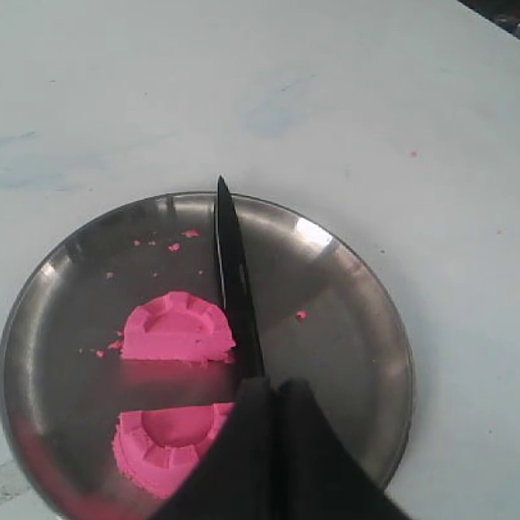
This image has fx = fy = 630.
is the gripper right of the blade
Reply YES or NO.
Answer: YES.
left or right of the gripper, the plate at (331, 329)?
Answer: Right.
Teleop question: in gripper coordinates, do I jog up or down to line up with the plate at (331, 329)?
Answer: Down.
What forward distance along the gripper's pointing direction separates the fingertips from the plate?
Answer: 0.298 m.
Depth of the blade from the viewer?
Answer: 0.452 m.
